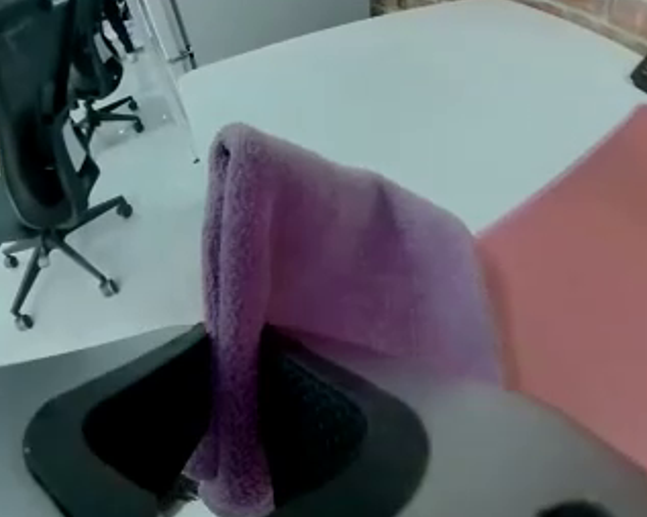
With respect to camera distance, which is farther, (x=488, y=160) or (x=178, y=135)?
(x=178, y=135)

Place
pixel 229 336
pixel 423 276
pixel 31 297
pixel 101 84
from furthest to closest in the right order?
pixel 101 84 > pixel 31 297 > pixel 423 276 > pixel 229 336

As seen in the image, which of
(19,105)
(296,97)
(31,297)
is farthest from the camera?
(31,297)

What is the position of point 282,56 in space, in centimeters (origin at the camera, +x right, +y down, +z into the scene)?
(-4.0, -24.5, 32.2)

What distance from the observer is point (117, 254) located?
105.5 cm

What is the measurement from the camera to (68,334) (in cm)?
86.9

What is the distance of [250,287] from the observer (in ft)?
0.315

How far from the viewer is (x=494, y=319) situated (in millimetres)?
164

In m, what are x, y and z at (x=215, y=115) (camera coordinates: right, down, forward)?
(-0.100, -0.134, 0.257)

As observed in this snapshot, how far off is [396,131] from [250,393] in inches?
8.11

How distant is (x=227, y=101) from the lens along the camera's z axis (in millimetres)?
270

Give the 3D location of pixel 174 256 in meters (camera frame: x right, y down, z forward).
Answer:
(-0.542, 0.011, 1.062)

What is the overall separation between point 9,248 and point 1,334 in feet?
1.359

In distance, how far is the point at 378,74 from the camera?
0.282 metres

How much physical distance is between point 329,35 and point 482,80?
0.213 meters

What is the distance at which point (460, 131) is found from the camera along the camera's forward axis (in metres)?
0.226

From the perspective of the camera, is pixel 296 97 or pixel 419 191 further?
pixel 296 97

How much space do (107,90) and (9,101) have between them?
3.778 feet

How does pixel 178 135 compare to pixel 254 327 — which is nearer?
pixel 254 327

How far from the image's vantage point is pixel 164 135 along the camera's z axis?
1.479 meters

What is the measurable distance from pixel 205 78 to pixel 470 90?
0.956 feet

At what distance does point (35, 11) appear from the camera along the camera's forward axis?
31.1 centimetres

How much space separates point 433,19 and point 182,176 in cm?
123.9
